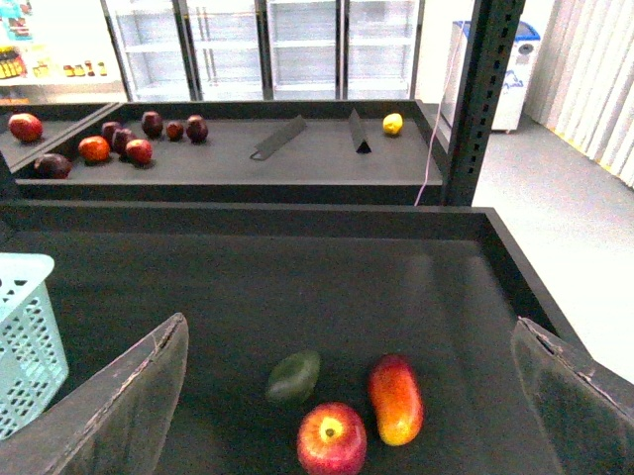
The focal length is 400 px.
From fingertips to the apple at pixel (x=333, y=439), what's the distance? 37.4 centimeters
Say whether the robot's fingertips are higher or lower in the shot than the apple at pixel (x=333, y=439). higher
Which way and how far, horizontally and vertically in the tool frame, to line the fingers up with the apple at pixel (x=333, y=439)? right by 0.9 centimeters, then down by 32.6 centimeters
